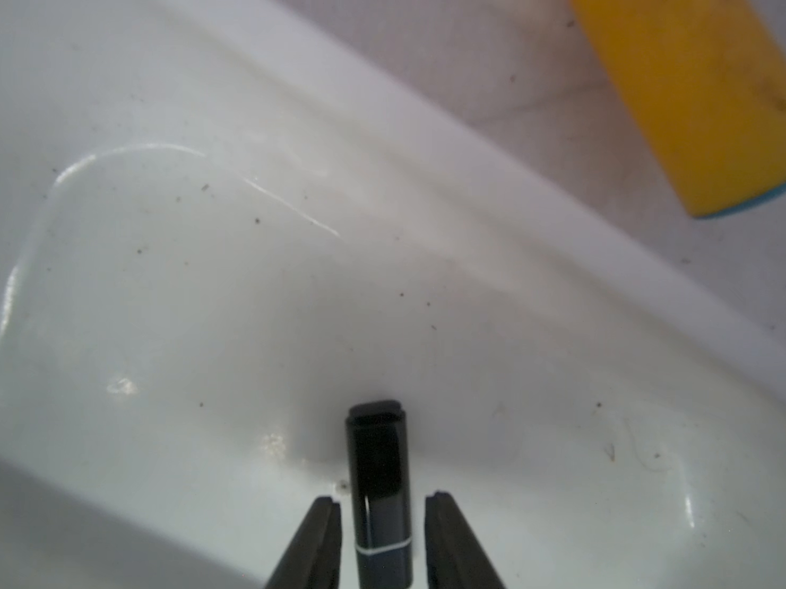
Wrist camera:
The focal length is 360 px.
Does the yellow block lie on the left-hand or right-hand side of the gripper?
right
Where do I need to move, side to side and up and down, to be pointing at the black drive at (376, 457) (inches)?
left 0.1, then up 0.3
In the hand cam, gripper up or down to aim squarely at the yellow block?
up
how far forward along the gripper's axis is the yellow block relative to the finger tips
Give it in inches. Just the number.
0.9
